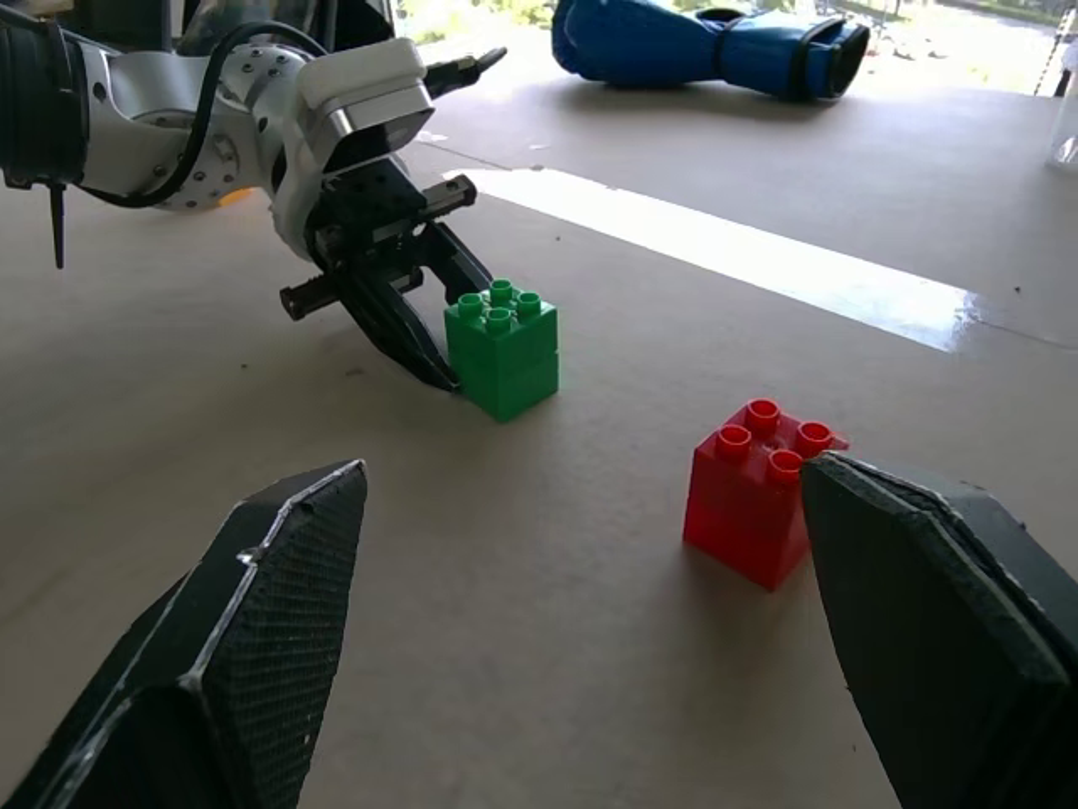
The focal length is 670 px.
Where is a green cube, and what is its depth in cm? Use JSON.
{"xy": [499, 329], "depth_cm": 23.0}
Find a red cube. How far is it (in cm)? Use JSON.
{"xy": [743, 514], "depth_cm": 18.0}
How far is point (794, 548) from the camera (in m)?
0.183
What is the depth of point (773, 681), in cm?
16.2
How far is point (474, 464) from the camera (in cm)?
23.2
